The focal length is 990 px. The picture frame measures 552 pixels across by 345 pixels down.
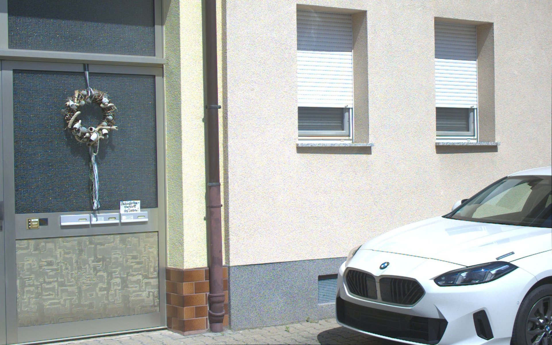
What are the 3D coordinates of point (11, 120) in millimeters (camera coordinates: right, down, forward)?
(-2096, -386, 7857)

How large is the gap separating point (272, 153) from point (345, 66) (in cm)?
136

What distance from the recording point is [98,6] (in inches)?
327

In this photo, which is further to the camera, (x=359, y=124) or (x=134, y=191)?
(x=359, y=124)

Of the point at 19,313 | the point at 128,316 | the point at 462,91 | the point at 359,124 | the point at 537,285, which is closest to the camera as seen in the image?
the point at 537,285

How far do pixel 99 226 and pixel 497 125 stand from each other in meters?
4.53

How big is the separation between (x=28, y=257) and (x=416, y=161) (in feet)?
12.8

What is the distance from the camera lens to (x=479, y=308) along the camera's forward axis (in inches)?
269

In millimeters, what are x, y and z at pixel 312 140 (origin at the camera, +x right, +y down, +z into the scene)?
(361, -271, 9387)

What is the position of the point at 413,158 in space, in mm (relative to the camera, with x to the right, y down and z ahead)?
(1378, -99, 9730)

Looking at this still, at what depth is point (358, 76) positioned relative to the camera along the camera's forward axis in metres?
9.66

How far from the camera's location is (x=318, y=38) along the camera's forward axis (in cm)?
939

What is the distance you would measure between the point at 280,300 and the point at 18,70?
302cm

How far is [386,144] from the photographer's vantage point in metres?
9.53

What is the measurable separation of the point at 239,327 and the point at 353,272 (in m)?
1.40

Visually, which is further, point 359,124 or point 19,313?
point 359,124

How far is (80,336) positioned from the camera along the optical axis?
8164 millimetres

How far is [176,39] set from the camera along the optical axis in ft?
28.1

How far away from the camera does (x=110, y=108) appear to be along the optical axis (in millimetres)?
8173

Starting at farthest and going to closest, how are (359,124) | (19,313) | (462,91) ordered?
(462,91)
(359,124)
(19,313)

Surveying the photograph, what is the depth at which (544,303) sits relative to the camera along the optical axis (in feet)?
22.9

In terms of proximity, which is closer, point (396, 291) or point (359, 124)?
point (396, 291)

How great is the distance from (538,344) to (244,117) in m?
3.18
